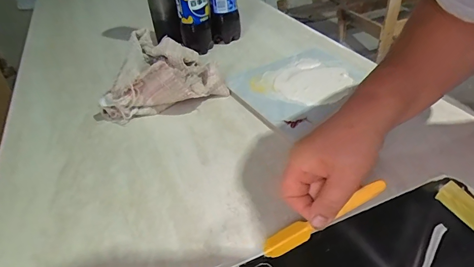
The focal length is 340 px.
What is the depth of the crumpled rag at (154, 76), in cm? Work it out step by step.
Opposite edges: (93, 116), (223, 82)
Physical size ≈ 21.4 cm
Apparent size = √((223 - 93)² + (116 - 82)²) = 134 px
Depth = focal length × physical size / apparent size = 340 × 21.4 / 134 = 54.3 cm
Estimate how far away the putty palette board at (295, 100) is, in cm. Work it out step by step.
Opposite edges: (234, 74), (306, 134)
Physical size ≈ 14.9 cm
Apparent size = √((306 - 234)² + (134 - 74)²) = 94 px
Depth = focal length × physical size / apparent size = 340 × 14.9 / 94 = 53.9 cm
